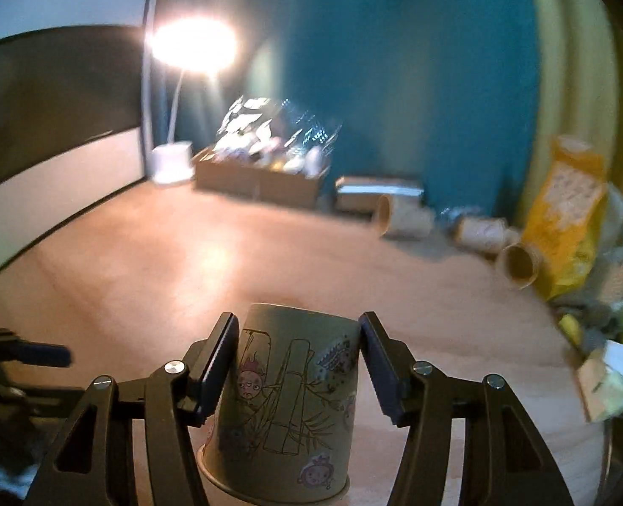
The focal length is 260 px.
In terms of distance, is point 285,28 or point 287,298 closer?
point 287,298

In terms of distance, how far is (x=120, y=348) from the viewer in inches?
7.11

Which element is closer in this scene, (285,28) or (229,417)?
(229,417)

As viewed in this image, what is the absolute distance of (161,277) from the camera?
265 millimetres

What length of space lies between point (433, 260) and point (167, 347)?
0.360m

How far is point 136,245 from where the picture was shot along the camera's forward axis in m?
0.303

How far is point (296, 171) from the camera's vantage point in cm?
43.7

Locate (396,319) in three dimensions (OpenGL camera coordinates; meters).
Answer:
(0.090, -0.071, -0.261)

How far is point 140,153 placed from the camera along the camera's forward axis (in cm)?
44.8

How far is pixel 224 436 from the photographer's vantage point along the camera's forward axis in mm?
81

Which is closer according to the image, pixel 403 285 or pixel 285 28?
pixel 403 285

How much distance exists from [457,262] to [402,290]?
0.138 metres

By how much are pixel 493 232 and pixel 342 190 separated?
271 millimetres

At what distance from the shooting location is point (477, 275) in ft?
1.121

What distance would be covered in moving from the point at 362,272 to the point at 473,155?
1.137 feet

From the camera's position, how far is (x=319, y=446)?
0.258 feet

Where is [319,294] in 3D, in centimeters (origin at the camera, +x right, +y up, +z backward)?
(0.9, -4.5, -28.1)
